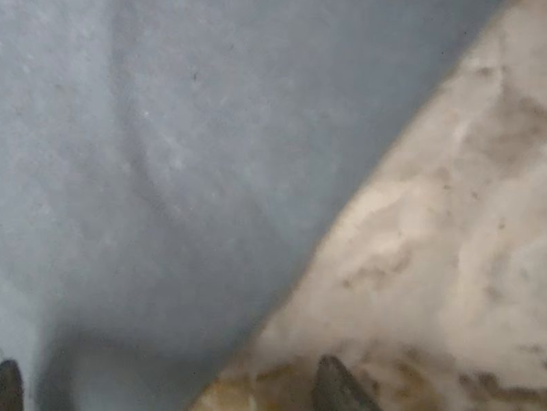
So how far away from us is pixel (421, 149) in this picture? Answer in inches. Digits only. 4
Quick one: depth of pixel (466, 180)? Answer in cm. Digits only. 10
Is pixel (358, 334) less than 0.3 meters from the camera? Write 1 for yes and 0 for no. 1
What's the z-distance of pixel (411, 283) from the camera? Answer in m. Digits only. 0.11
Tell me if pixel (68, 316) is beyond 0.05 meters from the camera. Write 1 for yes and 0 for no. 1
